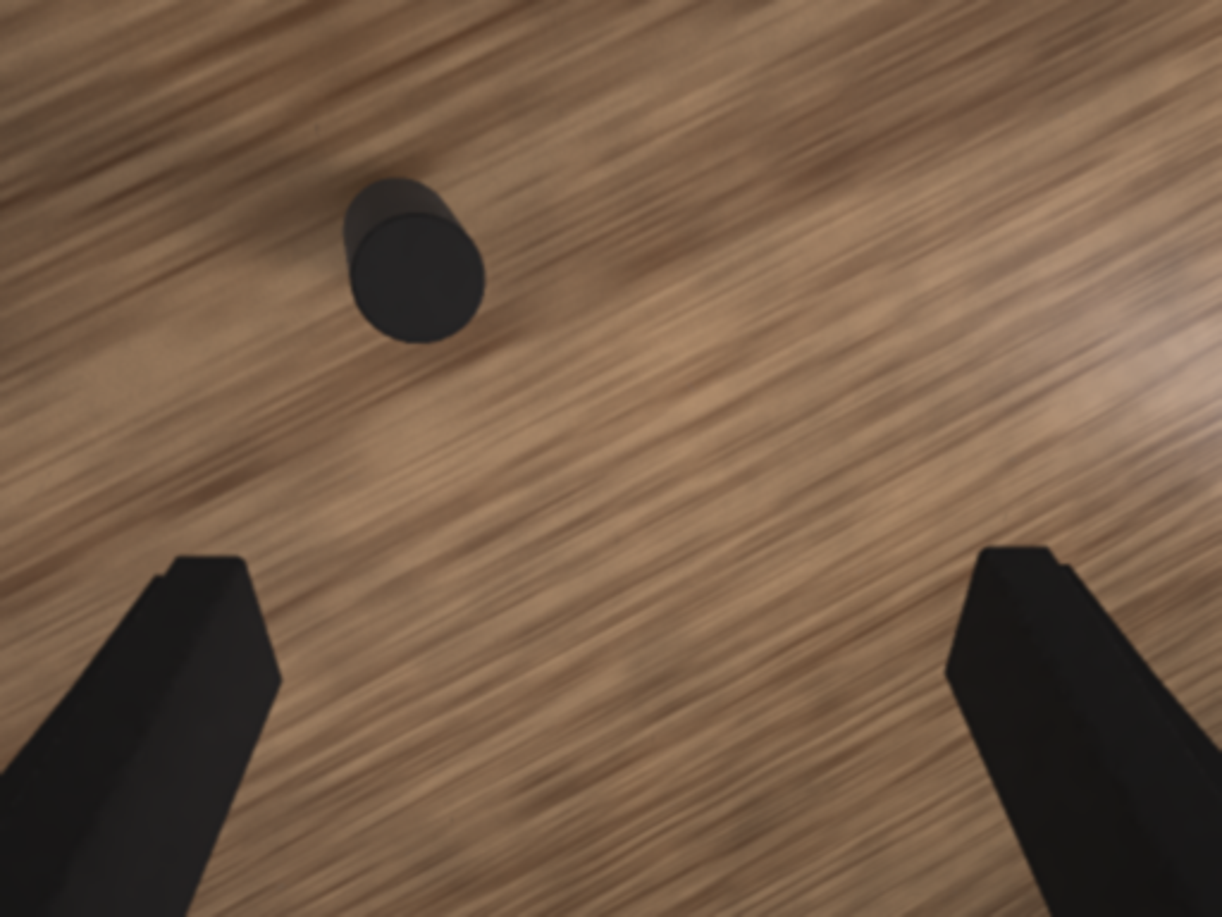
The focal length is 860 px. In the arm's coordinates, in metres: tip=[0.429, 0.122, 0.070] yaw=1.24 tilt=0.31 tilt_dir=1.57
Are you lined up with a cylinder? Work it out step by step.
Cylinder: pixel (411, 263)
Going straight down, the gripper lands at: (455, 305)
Gap right in the picture ≈ -0.009 m
Gap up in the picture ≈ 0.011 m
Picture right, in the arm's axes = (cos(yaw), sin(yaw)) = (cos(1.24), sin(1.24)) = (0.325, 0.946)
Picture up, in the arm's axes = (-sin(yaw), cos(yaw)) = (-0.946, 0.325)
Move = gap right × picture right + gap up × picture up = -0.009 × (0.325, 0.946) + 0.011 × (-0.946, 0.325) = (-0.013, -0.005) m
Goal = tip + move = (0.429, 0.122) + (-0.013, -0.005) = (0.416, 0.117) m
Distance to move = √((-0.013)² + (-0.005)²) = 0.014 m
Lined up (within 0.02 m)? 0.014 < 0.02, so yes
